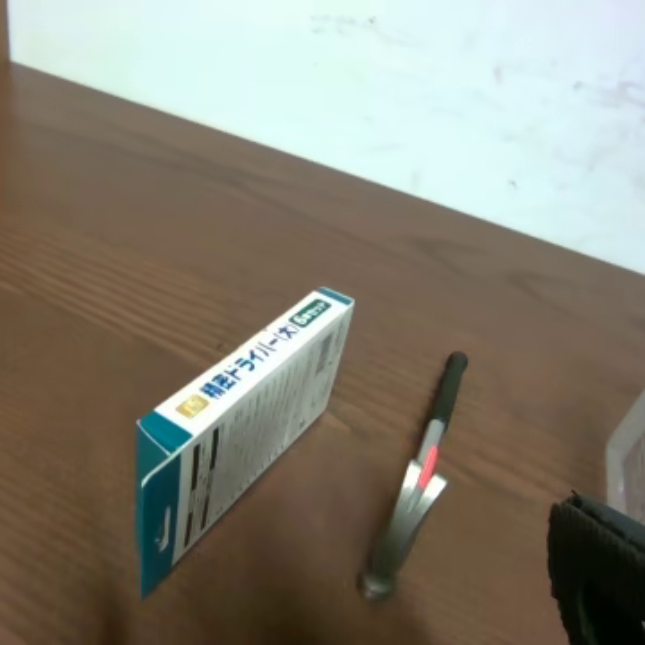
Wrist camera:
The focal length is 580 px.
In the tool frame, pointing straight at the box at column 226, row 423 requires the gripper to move down.
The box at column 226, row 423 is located 13.1 centimeters from the end effector's fingertips.
